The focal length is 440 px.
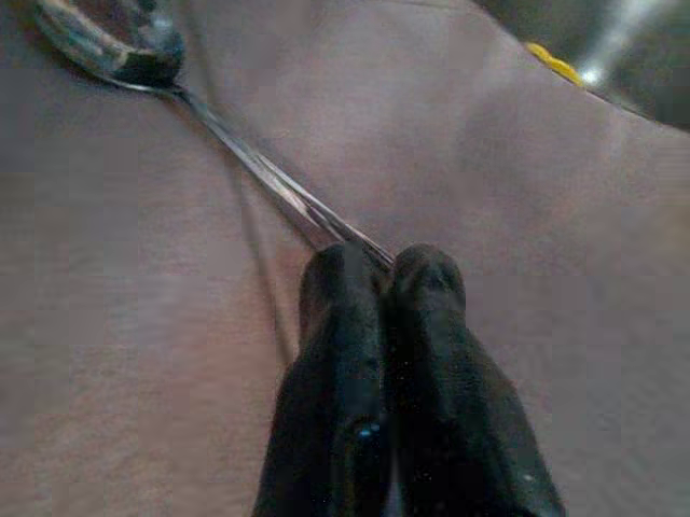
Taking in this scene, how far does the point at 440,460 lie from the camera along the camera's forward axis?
0.06 m

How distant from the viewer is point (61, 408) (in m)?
0.08

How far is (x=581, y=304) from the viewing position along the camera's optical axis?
0.445 feet

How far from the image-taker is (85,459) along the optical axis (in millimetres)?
80

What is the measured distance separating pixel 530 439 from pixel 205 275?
7.7cm

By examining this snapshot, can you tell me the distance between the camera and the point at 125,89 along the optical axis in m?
0.12

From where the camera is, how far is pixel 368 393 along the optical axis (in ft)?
0.19

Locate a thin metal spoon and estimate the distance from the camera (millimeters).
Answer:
[215, 128], 125 millimeters

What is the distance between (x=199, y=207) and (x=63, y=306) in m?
0.04

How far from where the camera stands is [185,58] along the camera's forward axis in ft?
0.46

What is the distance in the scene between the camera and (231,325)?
3.91 inches

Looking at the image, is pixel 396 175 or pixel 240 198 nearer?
pixel 240 198

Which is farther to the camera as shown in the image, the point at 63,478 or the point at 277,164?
the point at 277,164

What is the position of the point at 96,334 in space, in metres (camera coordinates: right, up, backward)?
(-0.054, -0.016, -0.090)

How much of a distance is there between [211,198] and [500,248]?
8.4 centimetres

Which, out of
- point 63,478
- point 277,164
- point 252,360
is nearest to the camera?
point 63,478

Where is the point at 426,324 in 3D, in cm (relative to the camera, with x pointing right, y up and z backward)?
(1.2, -1.0, -6.8)

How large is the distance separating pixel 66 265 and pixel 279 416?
6.7cm
